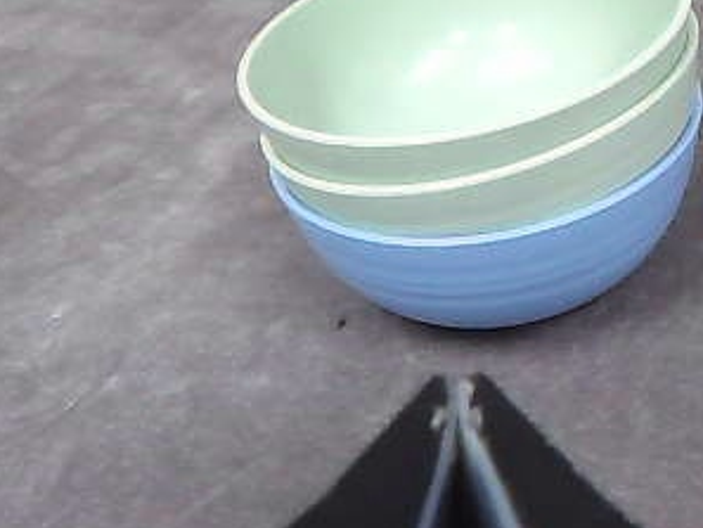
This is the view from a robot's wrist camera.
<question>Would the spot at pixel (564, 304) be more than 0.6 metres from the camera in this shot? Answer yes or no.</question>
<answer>no</answer>
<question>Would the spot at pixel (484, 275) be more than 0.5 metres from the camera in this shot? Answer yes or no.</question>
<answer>no</answer>
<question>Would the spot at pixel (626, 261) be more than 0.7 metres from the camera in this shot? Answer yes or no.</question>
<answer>no</answer>
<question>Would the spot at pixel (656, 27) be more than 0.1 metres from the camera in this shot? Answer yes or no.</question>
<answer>yes</answer>
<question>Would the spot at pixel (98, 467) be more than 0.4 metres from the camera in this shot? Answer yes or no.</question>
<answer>no</answer>
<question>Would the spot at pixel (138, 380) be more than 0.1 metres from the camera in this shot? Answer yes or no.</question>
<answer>yes</answer>
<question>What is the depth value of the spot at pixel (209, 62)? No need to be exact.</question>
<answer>around 0.54 metres</answer>
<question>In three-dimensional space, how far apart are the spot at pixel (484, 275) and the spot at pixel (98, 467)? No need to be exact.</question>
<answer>around 0.13 metres</answer>
